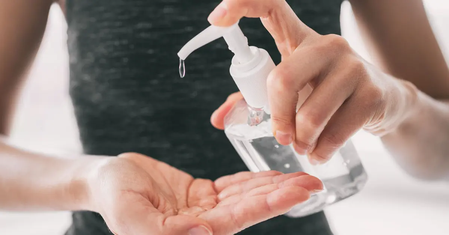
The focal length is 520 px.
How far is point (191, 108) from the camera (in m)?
0.502
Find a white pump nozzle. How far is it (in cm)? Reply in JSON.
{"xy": [241, 62], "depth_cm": 33.1}
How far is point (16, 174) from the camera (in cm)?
43.5
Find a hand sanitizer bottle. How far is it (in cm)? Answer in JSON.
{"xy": [260, 130], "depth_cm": 38.9}
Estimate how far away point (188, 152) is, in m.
0.506
